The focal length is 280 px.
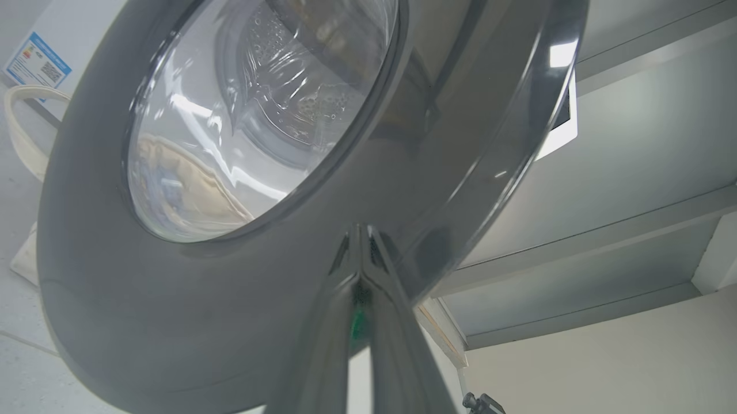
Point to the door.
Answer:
(172, 299)

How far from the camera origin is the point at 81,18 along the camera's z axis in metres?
0.389
